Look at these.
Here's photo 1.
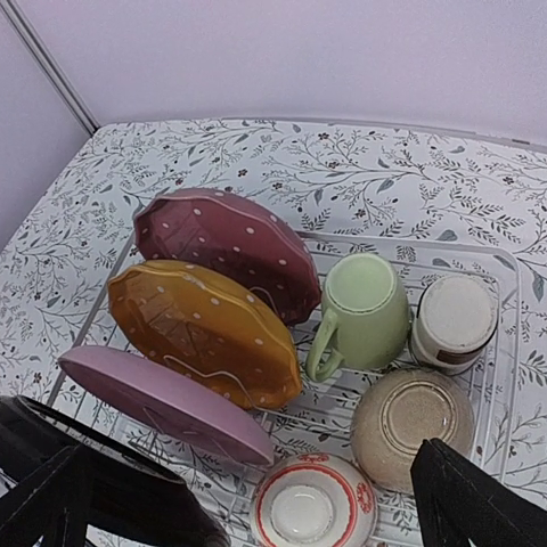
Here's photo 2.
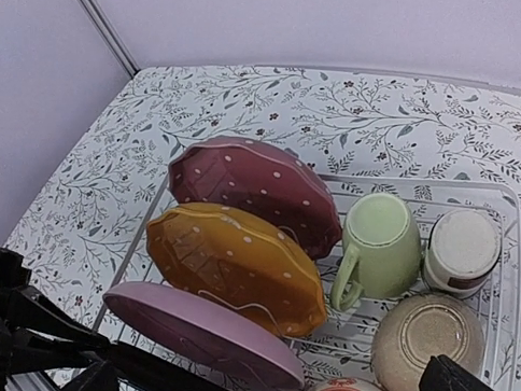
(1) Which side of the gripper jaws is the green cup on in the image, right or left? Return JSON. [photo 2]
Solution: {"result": "right"}
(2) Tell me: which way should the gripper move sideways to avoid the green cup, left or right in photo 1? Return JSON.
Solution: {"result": "left"}
